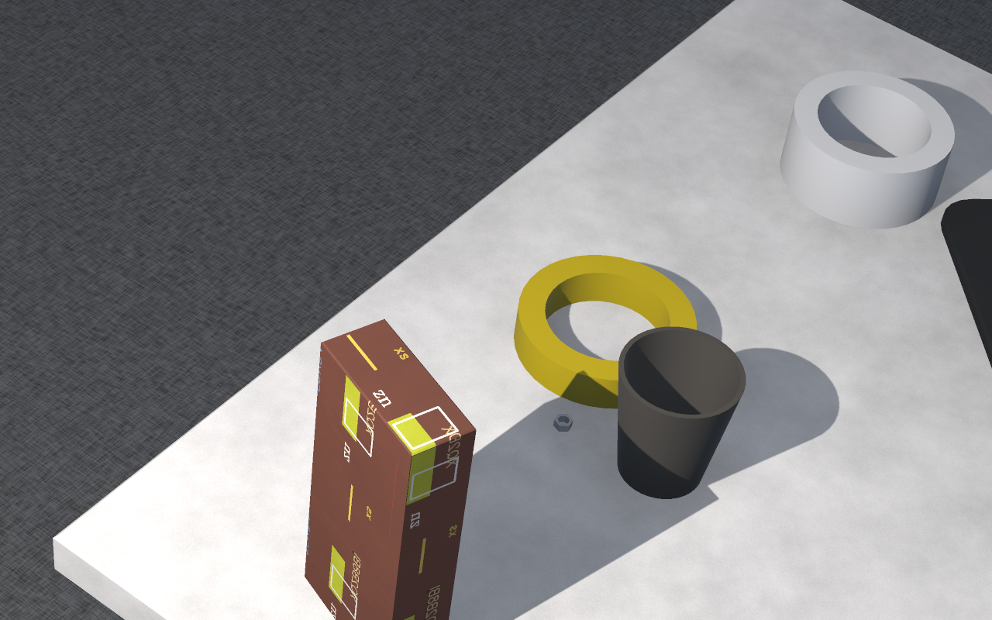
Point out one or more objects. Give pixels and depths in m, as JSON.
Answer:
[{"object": "cup", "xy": [680, 386], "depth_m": 1.232}, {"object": "box", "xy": [385, 482], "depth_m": 1.020}]

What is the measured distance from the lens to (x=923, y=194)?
55.45 inches

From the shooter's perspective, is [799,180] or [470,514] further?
[799,180]

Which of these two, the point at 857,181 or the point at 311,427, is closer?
the point at 311,427

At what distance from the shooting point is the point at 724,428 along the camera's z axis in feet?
3.90

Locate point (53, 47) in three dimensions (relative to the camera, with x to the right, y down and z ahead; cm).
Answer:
(-58.1, -34.4, 282.0)

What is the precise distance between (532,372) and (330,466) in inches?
9.29

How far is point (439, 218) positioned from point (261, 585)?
5.027ft

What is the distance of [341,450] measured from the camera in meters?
1.05

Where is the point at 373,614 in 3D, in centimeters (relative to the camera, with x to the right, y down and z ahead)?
(-6.2, 15.4, 108.6)

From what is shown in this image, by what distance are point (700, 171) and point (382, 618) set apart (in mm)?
478

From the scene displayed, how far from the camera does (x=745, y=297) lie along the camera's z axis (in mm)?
1352

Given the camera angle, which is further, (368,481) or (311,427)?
(311,427)

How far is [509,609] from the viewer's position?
1.15 metres

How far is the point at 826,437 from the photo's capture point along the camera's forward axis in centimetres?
127.1

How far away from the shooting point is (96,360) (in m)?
2.42

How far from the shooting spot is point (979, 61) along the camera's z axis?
301.8cm

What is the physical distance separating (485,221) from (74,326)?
3.868 ft
